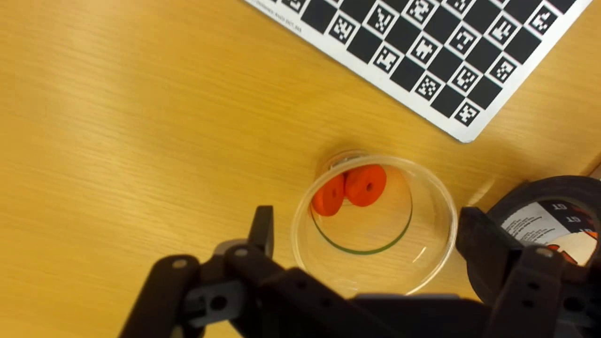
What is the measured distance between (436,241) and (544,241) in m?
0.088

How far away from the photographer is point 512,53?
0.257 meters

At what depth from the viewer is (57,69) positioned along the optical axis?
26.5cm

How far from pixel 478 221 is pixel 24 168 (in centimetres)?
34.4

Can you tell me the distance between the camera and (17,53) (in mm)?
261

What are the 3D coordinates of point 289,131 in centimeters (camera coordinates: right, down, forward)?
(-1.0, -3.3, 28.5)

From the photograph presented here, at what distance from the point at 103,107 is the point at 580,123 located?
39.2cm

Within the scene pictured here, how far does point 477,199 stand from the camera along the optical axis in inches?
12.26

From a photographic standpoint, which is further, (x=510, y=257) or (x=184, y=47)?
(x=184, y=47)

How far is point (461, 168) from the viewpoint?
0.986 ft

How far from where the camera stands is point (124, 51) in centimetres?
26.1

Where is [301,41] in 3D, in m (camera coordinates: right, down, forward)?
(-0.001, -0.099, 0.261)

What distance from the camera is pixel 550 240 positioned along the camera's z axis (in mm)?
299

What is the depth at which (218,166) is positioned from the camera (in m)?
0.295

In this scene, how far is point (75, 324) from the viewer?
1.154 ft

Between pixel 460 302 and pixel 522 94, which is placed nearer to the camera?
pixel 460 302

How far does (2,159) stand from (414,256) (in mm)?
374

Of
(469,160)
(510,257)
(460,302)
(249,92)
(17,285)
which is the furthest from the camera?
(17,285)

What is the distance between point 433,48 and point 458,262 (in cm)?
20.5

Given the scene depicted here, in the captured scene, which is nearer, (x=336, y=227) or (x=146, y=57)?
(x=146, y=57)

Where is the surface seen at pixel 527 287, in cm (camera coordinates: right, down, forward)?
(6.0, 3.1, 9.1)

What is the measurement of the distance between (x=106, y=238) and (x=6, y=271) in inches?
4.26

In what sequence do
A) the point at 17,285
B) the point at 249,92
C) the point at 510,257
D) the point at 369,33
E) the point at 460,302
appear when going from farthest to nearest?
1. the point at 17,285
2. the point at 249,92
3. the point at 369,33
4. the point at 510,257
5. the point at 460,302
